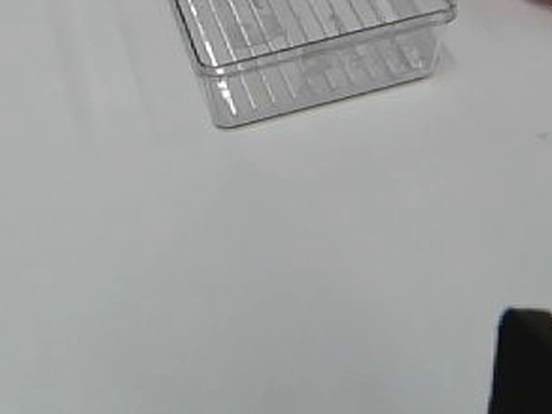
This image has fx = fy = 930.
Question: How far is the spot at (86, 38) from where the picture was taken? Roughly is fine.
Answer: About 20 inches.

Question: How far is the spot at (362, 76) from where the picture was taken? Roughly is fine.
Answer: About 19 inches.

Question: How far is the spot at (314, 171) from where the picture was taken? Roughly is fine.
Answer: About 18 inches.

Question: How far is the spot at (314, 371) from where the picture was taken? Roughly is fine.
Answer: About 16 inches.

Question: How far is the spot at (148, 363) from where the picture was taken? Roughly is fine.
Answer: About 16 inches.

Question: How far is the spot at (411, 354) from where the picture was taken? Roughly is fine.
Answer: About 16 inches.

